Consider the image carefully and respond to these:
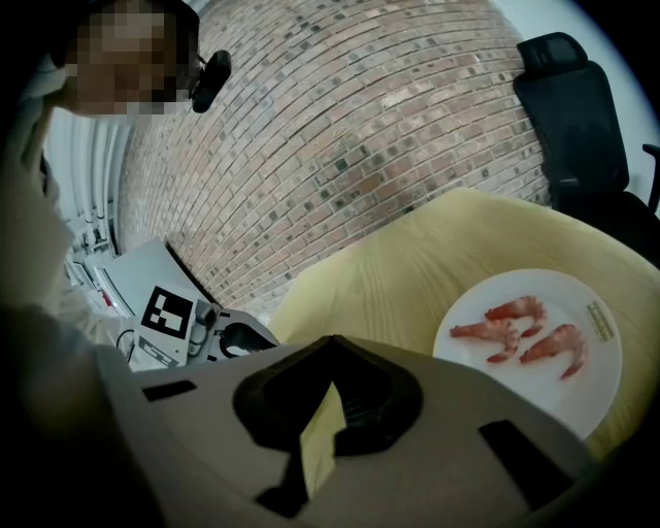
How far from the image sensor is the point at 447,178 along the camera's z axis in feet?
1.649

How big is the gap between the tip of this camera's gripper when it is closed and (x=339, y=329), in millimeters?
125

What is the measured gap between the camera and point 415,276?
8.39 inches

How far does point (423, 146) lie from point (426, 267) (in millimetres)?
549

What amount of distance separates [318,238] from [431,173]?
0.561m

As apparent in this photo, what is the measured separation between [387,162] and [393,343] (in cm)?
61.2

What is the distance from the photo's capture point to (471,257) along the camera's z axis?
6.56 inches

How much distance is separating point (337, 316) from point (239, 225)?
0.765 metres

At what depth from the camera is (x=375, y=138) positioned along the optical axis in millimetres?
488

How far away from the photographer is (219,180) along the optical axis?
2.129 feet

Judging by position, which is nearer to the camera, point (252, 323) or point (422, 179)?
point (252, 323)

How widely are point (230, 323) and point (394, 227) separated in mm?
425

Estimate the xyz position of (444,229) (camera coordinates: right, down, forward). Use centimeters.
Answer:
(21.3, -5.5, 25.3)

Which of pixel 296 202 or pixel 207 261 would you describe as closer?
pixel 296 202

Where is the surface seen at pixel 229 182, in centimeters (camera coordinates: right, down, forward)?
(-50.8, -38.1, 64.6)

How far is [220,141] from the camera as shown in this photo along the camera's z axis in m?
0.550

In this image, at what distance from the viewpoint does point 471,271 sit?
5.97 inches

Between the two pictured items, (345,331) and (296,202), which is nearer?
(345,331)

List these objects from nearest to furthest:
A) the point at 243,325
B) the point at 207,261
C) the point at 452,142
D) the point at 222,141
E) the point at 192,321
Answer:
1. the point at 192,321
2. the point at 243,325
3. the point at 452,142
4. the point at 222,141
5. the point at 207,261

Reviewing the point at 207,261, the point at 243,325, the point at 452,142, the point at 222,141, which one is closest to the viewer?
the point at 243,325

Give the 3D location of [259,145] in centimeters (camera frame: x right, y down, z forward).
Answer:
(-31.3, -48.8, 55.1)

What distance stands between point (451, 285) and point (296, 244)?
0.686 m

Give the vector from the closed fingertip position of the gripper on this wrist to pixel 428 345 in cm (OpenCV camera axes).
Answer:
(9.9, 3.0, 1.6)

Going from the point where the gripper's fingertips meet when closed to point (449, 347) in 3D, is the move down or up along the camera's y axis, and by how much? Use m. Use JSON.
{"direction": "down", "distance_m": 0.022}

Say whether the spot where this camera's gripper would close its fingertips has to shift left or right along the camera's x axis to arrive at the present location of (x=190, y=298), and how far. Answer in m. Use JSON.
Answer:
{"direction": "left", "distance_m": 0.173}

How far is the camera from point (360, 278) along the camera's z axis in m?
0.301

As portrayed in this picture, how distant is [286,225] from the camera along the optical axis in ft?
2.350
